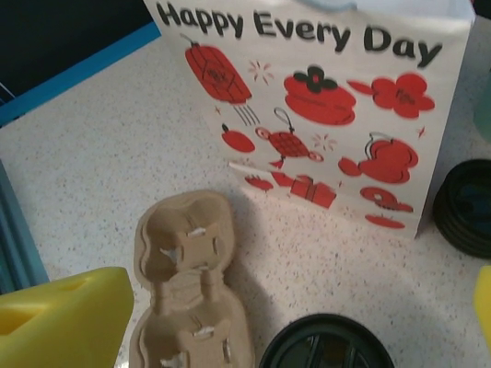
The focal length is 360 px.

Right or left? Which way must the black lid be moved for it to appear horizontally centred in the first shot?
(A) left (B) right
(A)
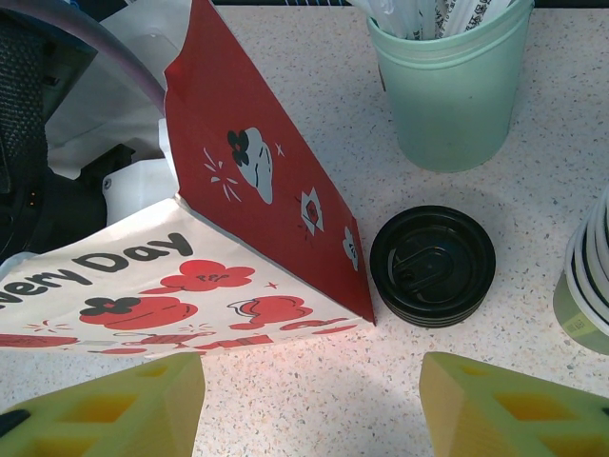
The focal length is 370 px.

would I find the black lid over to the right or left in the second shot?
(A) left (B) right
(B)
